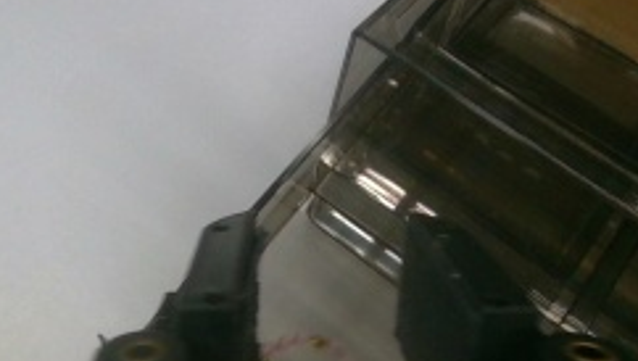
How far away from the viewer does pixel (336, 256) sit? Approx. 225 millimetres.
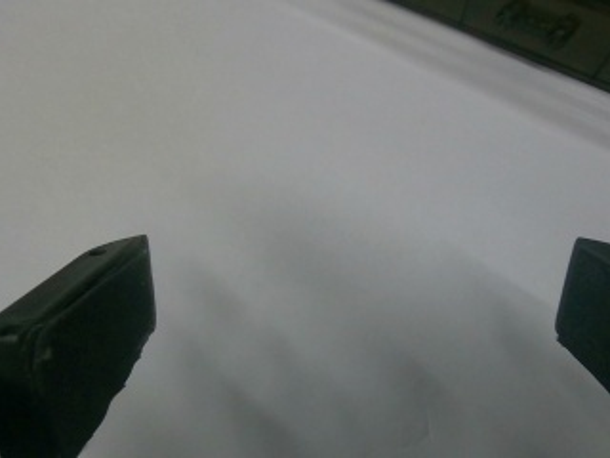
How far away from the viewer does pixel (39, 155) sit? Approx. 172 millimetres.
